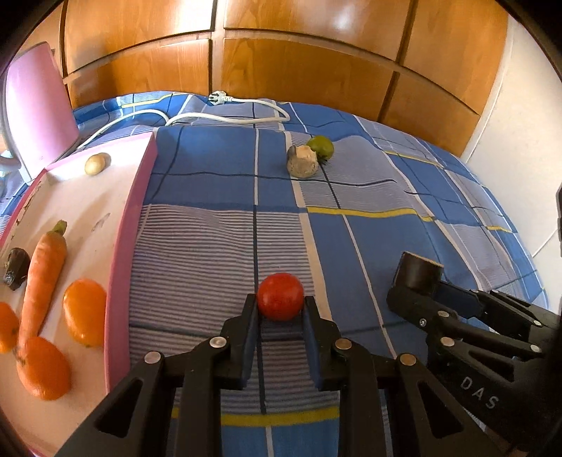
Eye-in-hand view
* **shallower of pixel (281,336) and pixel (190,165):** pixel (281,336)
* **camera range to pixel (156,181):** 18 centimetres
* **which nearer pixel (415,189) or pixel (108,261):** pixel (108,261)
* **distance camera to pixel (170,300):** 12 centimetres
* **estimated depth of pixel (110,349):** 7 centimetres
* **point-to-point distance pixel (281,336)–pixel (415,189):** 26 centimetres
